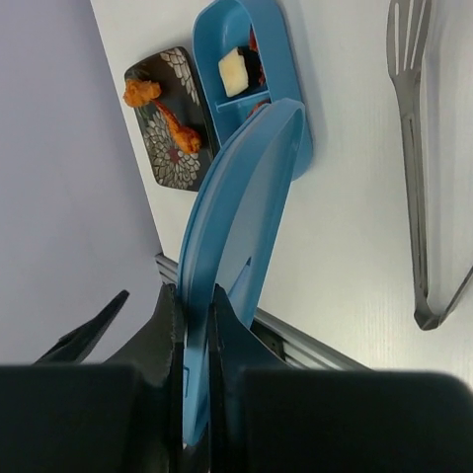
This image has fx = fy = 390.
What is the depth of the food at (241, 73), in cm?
38.1
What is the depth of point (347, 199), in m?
0.380
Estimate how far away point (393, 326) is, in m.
0.398
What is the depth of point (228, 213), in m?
0.102
